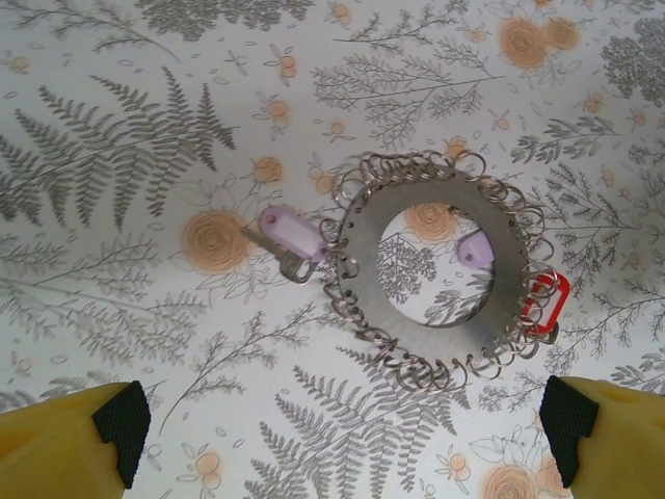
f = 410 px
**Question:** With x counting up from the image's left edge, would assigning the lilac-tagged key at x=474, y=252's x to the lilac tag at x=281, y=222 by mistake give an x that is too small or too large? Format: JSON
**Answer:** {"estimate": "too large"}

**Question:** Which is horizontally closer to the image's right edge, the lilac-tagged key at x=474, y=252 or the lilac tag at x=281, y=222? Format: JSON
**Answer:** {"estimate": "the lilac-tagged key"}

